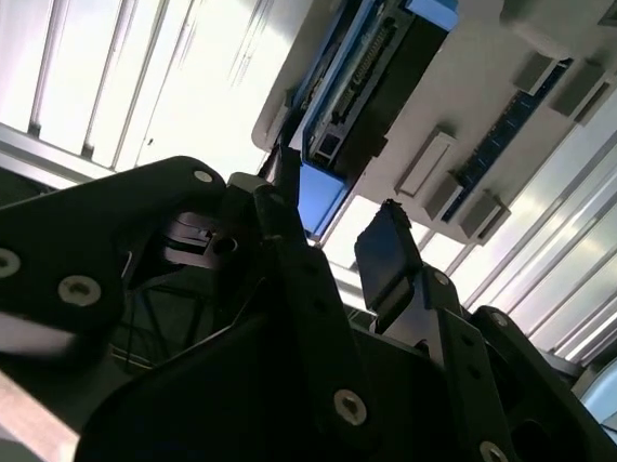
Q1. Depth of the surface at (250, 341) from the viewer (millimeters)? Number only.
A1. 78

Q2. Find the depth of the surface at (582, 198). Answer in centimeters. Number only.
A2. 35.6

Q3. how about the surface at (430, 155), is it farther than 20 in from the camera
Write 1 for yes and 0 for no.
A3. 0

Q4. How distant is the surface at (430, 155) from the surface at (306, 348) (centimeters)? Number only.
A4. 27.4

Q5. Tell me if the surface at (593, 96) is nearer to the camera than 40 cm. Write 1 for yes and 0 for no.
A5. 1

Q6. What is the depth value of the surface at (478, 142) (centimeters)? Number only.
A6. 32.1

